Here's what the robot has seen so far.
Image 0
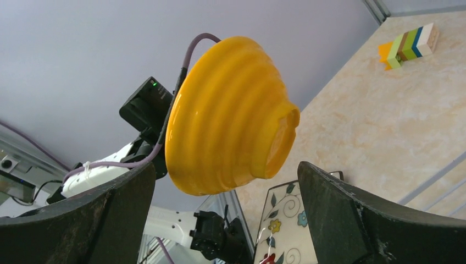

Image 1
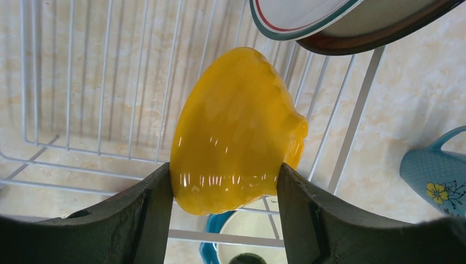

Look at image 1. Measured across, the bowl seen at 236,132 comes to 77 mm.
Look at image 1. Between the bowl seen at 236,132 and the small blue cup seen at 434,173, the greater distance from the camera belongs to the small blue cup.
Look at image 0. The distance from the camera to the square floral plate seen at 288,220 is 525 mm.
